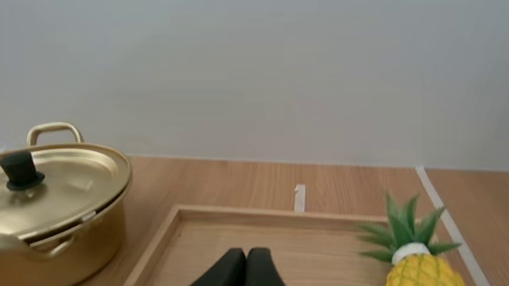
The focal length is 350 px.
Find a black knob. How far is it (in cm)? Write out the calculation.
Pixel: (18, 166)
Endpoints: (15, 152), (27, 188)
Size in the image = sqrt((27 - 15)^2 + (188 - 152)^2) = 38 px
Physical size ≈ 3.2 cm
Distance from the camera = focal length * physical size / size in the image = 350 * 3.2 / 38 = 29.5 cm
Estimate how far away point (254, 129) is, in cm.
48.1
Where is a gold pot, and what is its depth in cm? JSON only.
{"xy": [61, 230], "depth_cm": 25.3}
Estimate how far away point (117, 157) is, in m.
0.349
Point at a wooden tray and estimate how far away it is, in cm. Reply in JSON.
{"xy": [338, 284], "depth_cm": 29.5}
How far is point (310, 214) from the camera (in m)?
0.355
